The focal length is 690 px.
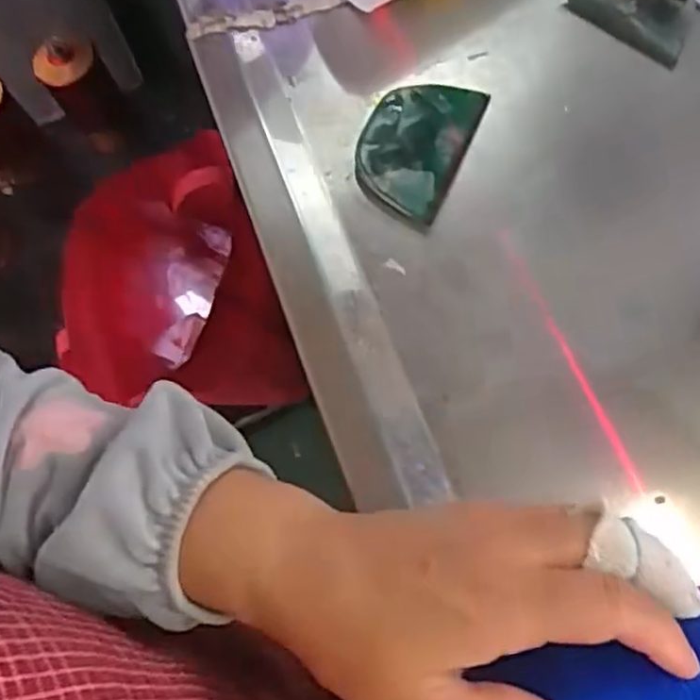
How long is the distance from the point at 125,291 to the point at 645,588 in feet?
2.416

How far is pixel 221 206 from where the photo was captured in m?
0.749

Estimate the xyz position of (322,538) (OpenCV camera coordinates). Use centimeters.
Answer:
(-0.9, 6.8, 26.2)

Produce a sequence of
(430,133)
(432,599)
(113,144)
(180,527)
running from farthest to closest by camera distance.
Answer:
(113,144), (430,133), (180,527), (432,599)

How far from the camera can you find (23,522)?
0.994ft

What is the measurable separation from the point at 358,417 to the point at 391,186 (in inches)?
5.11

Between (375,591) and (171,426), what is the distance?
11.5 centimetres

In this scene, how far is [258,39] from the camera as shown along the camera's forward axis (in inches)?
17.45

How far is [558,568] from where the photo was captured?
237 mm

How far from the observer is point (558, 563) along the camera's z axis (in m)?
0.238

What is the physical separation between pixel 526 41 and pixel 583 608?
34.4 centimetres

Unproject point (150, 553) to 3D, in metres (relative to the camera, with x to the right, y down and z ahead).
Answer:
(-0.072, 0.075, 0.275)

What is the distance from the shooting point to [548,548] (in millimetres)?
242

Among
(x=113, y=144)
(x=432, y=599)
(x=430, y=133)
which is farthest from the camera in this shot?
(x=113, y=144)

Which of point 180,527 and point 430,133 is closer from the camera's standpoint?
point 180,527

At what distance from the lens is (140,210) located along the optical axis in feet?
2.664

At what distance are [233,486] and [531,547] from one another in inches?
4.78

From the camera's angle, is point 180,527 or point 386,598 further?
point 180,527

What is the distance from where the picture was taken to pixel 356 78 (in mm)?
447

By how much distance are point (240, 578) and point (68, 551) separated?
64 millimetres

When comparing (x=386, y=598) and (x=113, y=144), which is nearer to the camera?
(x=386, y=598)

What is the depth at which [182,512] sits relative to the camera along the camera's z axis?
279 mm

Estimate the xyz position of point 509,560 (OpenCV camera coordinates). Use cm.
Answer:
(5.7, 7.4, 24.1)
